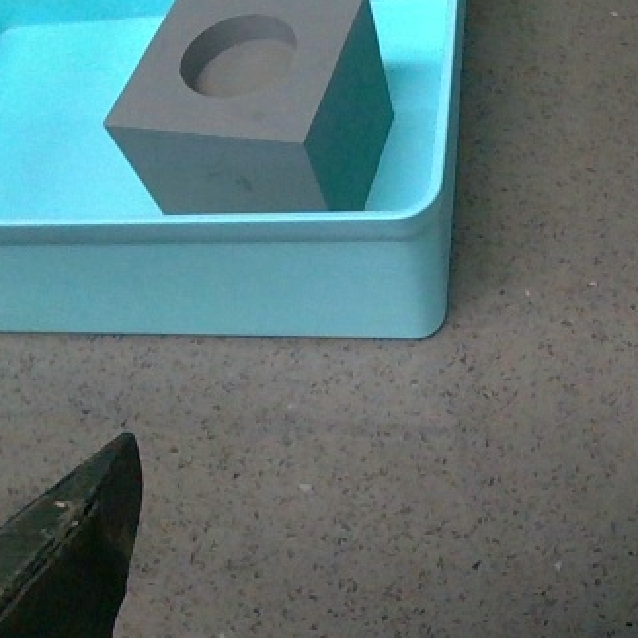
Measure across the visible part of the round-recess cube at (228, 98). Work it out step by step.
Actual span ~ 12.5 cm
Opposite edges: (118, 98), (389, 98)
Apparent span = 389 - 118 = 271 px
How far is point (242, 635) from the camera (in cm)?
28.0
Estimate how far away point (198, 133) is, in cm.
30.2
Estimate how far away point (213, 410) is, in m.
0.329
